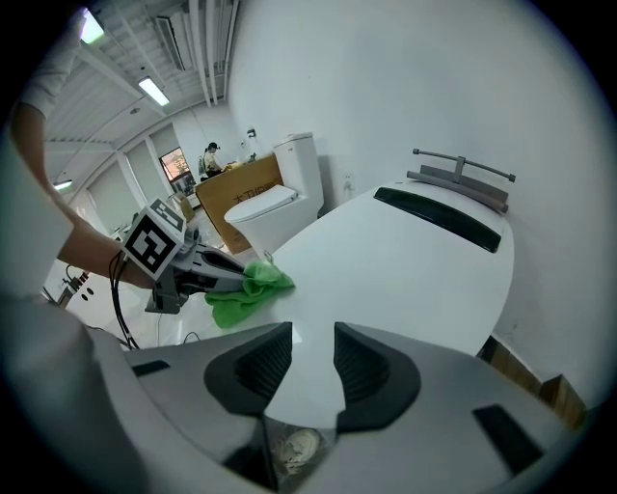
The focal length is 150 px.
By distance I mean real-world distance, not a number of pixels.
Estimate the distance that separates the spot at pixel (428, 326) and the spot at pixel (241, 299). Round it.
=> 26 centimetres
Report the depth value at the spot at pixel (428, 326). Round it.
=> 14 centimetres
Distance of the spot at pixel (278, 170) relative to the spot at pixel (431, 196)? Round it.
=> 107 centimetres
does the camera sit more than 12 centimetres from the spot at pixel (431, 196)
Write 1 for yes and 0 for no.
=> 1
